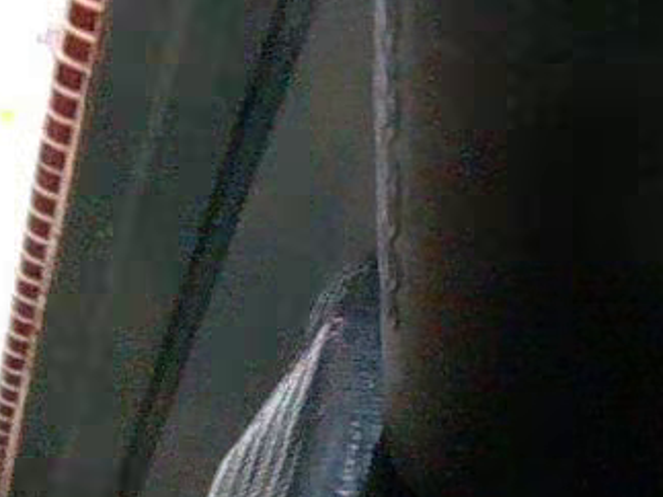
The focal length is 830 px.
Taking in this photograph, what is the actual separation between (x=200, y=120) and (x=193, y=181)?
49mm

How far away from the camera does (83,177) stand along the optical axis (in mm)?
527

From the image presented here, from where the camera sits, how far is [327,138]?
489 millimetres

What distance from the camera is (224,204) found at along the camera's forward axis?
1.821 ft

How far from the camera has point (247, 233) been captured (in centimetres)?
55.7

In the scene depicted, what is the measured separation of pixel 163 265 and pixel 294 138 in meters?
0.156

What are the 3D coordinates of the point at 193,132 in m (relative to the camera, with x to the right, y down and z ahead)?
(-0.082, -0.071, 0.522)

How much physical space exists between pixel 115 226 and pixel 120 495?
1.135ft

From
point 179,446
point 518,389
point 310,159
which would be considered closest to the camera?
point 518,389

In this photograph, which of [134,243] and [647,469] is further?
[134,243]

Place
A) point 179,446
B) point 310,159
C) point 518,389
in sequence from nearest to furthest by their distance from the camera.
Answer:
point 518,389
point 310,159
point 179,446

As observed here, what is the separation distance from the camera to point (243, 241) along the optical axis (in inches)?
22.16

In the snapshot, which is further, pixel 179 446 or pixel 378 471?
pixel 179 446

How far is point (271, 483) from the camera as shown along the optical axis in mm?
62

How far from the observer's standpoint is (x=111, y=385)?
2.259 feet

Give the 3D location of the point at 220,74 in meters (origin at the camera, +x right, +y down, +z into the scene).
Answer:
(-0.063, -0.101, 0.494)

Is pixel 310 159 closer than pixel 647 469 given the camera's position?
No

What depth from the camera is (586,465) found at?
5.4 centimetres

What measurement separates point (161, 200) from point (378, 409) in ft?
1.664

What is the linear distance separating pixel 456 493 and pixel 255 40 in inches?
17.53

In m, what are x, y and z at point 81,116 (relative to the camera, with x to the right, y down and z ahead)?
(-0.140, -0.076, 0.494)

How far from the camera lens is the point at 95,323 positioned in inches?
24.76

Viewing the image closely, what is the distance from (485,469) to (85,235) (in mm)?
535
